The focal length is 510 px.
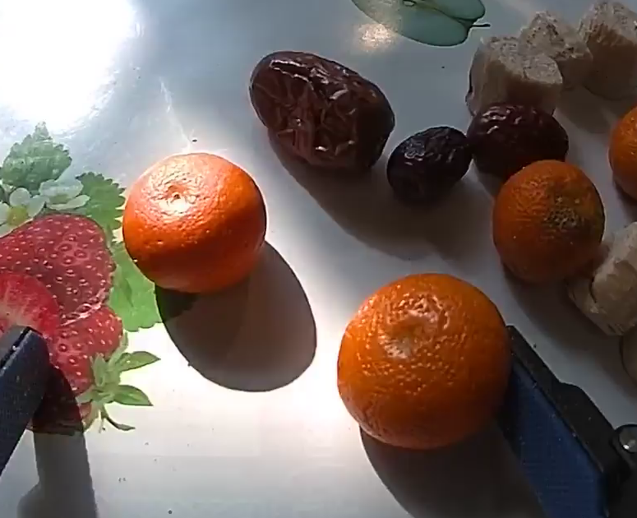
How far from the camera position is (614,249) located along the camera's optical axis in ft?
0.376

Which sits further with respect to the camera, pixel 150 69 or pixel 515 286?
pixel 150 69

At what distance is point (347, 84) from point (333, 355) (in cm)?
6.8

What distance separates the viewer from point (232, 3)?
0.176 meters

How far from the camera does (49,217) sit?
0.126m

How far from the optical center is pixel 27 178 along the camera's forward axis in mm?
131

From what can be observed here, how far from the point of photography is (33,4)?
6.74 inches

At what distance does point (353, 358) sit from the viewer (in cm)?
9.7

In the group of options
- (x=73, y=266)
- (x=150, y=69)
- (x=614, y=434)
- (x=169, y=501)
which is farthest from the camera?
(x=150, y=69)

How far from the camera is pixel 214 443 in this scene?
0.105 metres

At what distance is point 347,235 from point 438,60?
83 millimetres

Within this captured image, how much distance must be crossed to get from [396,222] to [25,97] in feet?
0.424

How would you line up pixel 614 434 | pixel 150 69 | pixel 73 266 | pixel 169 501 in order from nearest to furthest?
pixel 614 434, pixel 169 501, pixel 73 266, pixel 150 69

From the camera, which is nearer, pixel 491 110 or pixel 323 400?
pixel 323 400

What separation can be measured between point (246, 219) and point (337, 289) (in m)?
0.031

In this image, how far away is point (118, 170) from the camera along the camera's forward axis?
0.444ft

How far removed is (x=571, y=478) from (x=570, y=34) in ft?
0.480

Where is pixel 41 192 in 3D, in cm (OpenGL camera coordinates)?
(-8.0, 1.7, -12.9)

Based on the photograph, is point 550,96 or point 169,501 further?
point 550,96

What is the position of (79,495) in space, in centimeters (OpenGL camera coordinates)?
(-5.1, -5.5, -9.5)

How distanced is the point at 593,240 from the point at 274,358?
8.2 centimetres

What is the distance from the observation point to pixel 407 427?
0.091m

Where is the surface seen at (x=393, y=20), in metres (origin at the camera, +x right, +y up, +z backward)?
(0.031, 0.090, -0.178)
